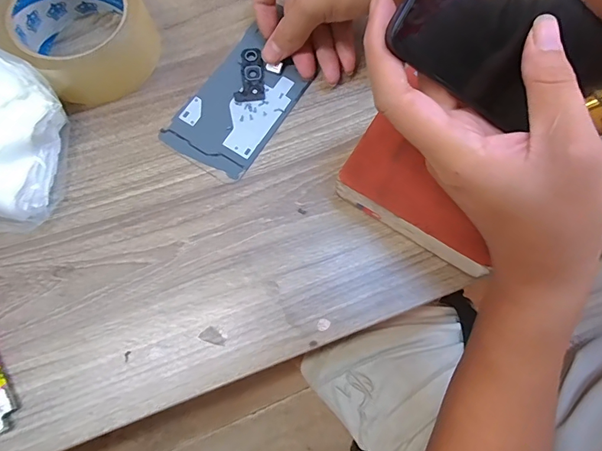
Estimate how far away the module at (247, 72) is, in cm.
34.1
